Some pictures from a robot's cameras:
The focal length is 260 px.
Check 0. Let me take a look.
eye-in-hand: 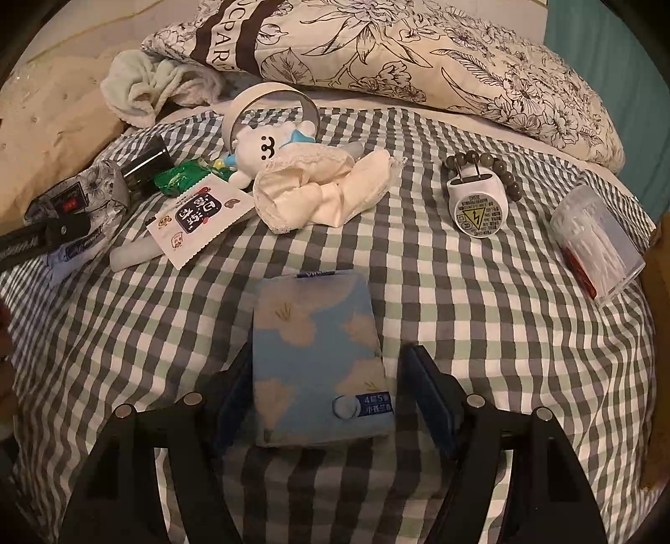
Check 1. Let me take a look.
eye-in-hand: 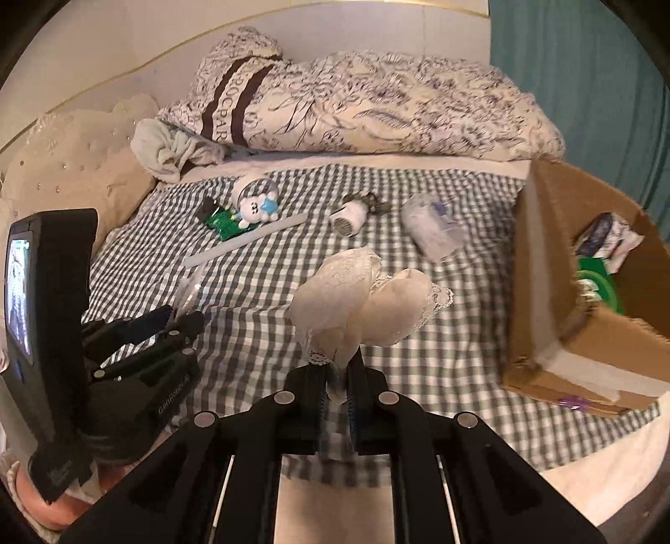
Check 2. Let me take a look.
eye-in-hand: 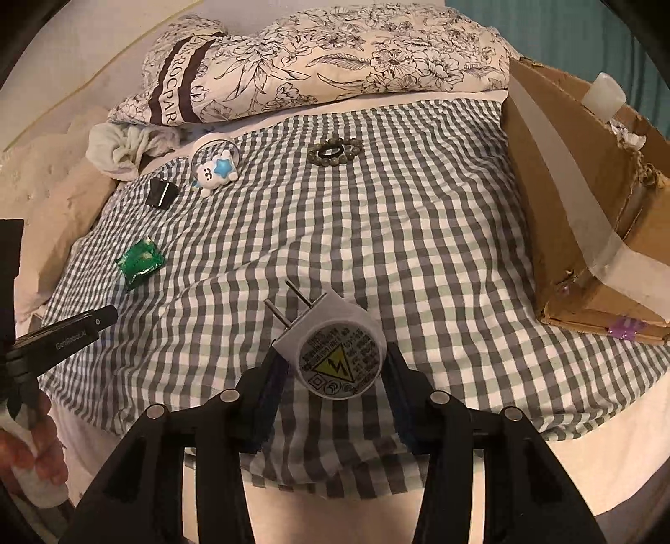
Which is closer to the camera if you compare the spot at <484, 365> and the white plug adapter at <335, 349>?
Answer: white plug adapter at <335, 349>
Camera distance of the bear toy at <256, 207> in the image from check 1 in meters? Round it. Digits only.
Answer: 0.39
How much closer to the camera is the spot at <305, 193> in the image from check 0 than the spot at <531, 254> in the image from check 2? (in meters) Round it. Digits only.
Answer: 0.05
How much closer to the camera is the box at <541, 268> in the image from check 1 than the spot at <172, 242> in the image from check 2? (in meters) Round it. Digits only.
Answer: 0.11
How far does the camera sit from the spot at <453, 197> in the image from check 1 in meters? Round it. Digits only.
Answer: 0.42
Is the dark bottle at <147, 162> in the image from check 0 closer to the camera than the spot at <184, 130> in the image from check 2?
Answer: Yes.
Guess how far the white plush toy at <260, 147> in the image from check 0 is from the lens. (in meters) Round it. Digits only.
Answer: 0.16
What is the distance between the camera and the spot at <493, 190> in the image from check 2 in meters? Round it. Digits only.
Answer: 0.22
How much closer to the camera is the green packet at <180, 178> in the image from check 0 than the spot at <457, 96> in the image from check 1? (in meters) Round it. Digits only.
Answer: 0.35
